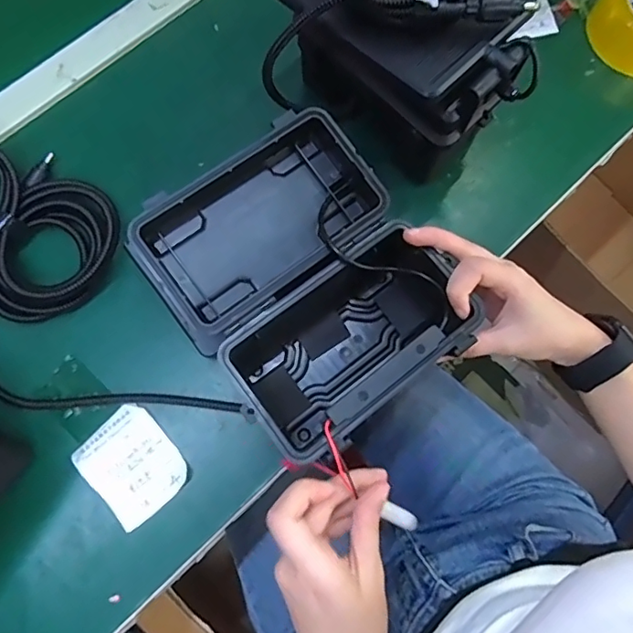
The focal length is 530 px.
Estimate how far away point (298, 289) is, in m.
0.362
